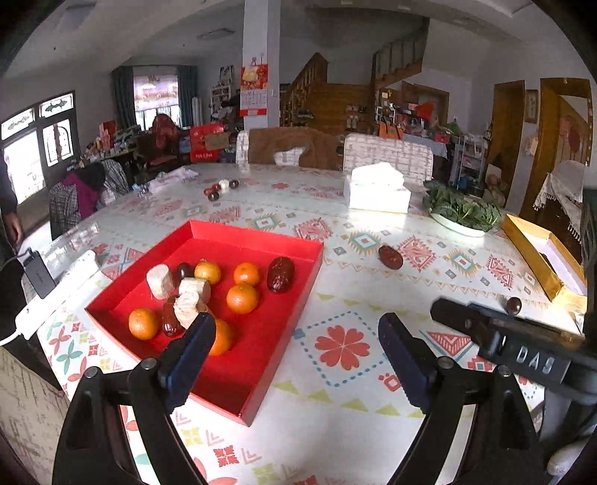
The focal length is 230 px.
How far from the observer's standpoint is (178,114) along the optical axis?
4984 millimetres

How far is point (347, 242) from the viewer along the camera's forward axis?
1.205 ft

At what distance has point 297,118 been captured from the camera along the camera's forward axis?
133.16 inches

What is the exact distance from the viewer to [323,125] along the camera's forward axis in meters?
3.351

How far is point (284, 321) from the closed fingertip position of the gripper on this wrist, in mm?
111

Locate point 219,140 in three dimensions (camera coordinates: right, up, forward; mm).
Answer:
(-944, 1345, 2446)

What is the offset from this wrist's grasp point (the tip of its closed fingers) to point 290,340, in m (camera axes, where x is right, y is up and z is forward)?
(-0.007, -0.054, 0.086)

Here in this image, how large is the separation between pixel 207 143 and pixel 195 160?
269 mm

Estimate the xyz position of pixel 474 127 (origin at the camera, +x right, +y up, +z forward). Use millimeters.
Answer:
(3471, 2439, 2996)

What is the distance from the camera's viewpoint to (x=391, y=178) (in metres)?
0.467

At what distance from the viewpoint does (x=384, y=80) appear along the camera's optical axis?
3360 millimetres

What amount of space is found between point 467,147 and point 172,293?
168.12 inches

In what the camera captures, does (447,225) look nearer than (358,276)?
No

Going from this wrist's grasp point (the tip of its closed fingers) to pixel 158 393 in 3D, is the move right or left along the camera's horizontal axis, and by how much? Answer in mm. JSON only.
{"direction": "left", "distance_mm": 47}

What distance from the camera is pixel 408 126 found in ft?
7.859

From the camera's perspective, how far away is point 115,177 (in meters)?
0.832

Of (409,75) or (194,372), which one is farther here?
(409,75)

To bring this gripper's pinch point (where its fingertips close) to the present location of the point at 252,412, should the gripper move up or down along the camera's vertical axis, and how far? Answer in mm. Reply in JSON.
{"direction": "down", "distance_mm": 86}

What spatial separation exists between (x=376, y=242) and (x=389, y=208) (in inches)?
5.53

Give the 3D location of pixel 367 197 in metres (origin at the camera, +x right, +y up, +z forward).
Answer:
(0.146, 0.113, 0.454)

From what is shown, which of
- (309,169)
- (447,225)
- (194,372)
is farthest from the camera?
(309,169)

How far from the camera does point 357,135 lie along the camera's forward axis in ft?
2.852

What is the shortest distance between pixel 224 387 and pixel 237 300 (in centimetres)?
9.0

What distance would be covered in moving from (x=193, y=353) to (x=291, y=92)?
3958mm

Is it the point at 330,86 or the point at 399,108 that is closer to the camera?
the point at 399,108

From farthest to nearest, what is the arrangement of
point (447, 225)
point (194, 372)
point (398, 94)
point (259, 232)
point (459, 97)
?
point (459, 97) → point (398, 94) → point (447, 225) → point (259, 232) → point (194, 372)

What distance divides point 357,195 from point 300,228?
147 mm
